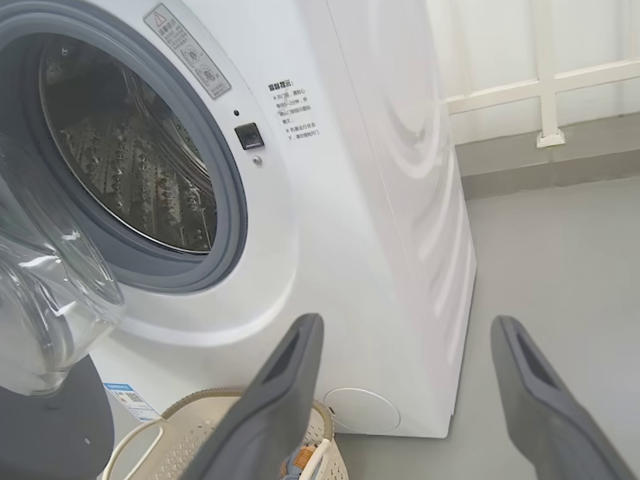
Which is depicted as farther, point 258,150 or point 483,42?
point 483,42

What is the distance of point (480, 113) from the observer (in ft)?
4.238

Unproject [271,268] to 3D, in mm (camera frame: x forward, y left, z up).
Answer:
(505, 55, -34)

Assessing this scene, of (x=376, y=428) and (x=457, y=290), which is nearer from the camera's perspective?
(x=376, y=428)

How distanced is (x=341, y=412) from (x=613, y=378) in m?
0.405

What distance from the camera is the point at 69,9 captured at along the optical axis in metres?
0.423

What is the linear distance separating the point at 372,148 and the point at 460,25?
981 mm

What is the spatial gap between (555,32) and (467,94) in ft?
0.888

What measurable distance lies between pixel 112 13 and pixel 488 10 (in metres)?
1.041

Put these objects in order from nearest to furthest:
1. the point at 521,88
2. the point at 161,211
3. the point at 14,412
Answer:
1. the point at 14,412
2. the point at 161,211
3. the point at 521,88

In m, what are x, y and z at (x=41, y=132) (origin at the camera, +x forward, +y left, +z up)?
(0.623, 0.353, 0.134)

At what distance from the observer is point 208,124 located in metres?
0.433

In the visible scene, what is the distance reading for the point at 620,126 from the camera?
110.3 cm

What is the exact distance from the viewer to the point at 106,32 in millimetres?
421

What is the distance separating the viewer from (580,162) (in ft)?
3.382

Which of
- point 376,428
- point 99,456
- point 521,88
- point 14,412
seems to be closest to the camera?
point 14,412

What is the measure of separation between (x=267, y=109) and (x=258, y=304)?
254mm

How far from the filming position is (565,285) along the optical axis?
0.747 m

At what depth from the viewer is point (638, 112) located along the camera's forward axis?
1148 mm

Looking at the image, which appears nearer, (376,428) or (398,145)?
(398,145)

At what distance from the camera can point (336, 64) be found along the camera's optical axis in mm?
367

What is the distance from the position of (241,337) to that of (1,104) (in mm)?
375

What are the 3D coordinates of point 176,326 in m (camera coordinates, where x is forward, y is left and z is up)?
(0.633, 0.202, -0.124)
